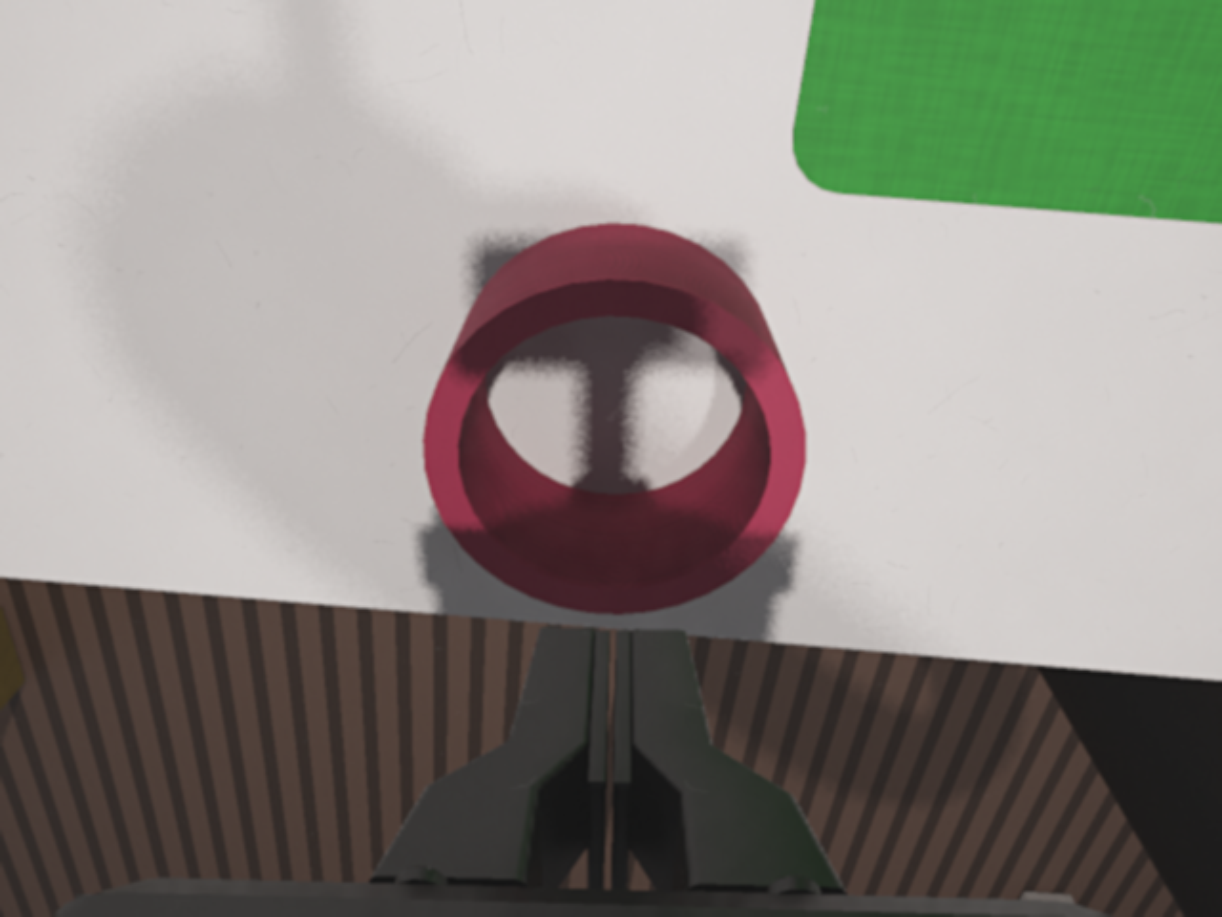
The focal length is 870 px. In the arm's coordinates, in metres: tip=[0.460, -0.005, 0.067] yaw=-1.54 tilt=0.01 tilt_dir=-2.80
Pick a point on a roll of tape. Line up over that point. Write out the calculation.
Roll of tape: pixel (613, 530)
Where the gripper would land: (617, 343)
Offset right in the picture ≈ 0.000 m
Offset up in the picture ≈ -0.050 m
Picture right, in the arm's axes = (cos(yaw), sin(yaw)) = (cos(-1.54), sin(-1.54)) = (0.031, -1.000)
Picture up, in the arm's axes = (-sin(yaw), cos(yaw)) = (1.000, 0.031)
Move = offset right × picture right + offset up × picture up = 0.000 × (0.031, -1.000) + (-0.050) × (1.000, 0.031) = (-0.050, -0.002) m
Target = tip + move = (0.460, -0.005) + (-0.050, -0.002) = (0.410, -0.007) m
Distance to move = √((-0.050)² + (-0.002)²) = 0.050 m
Lined up before moving (within 0.02 m)? 0.050 ≥ 0.02, so no
